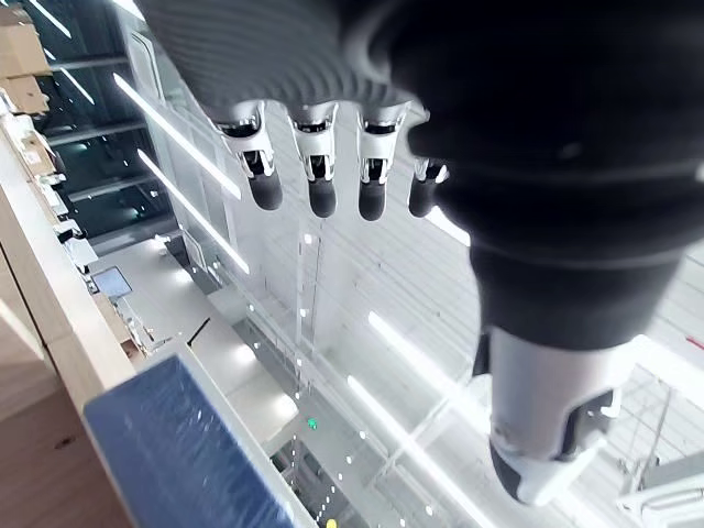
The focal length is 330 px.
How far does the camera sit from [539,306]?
0.07m

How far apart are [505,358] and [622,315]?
0.04 m

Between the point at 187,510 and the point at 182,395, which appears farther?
the point at 182,395

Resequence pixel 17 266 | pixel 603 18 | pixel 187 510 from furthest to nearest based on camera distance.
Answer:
pixel 17 266 > pixel 187 510 > pixel 603 18

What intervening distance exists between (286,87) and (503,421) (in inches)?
4.84

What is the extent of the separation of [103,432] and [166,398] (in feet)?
0.06

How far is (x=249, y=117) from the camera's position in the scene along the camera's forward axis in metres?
0.10

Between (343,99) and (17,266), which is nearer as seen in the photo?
(343,99)

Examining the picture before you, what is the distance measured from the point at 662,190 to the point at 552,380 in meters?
0.06

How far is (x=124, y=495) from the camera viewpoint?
0.310 feet

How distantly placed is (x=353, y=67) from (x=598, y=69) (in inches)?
1.58

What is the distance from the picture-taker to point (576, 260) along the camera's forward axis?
60 mm

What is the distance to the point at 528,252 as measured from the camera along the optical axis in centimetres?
6.3

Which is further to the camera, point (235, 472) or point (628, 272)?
point (235, 472)

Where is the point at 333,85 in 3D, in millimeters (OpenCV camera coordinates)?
(-6, -38, 68)

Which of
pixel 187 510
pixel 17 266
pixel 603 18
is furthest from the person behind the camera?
pixel 17 266

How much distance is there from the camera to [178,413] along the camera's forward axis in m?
0.11

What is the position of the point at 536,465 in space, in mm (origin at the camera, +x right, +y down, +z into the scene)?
(65, 71, 124)

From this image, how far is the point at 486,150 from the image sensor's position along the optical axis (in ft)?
0.17

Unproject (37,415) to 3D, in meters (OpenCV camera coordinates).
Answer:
(-0.182, 0.080, 0.186)

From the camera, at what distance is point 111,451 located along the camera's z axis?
101 mm

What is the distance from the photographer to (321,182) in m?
0.17
